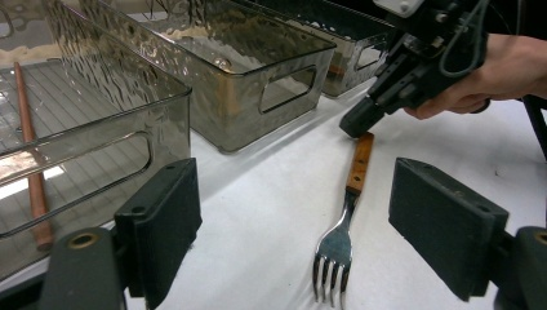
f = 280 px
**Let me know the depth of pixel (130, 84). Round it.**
Looks like 23 centimeters.

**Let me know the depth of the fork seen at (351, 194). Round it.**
Looks like 22 centimeters.

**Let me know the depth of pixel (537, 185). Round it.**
Looks like 29 centimeters.

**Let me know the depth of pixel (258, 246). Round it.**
Looks like 18 centimeters.

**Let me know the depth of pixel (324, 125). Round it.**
Looks like 31 centimeters.

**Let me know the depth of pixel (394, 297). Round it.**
Looks like 17 centimeters.

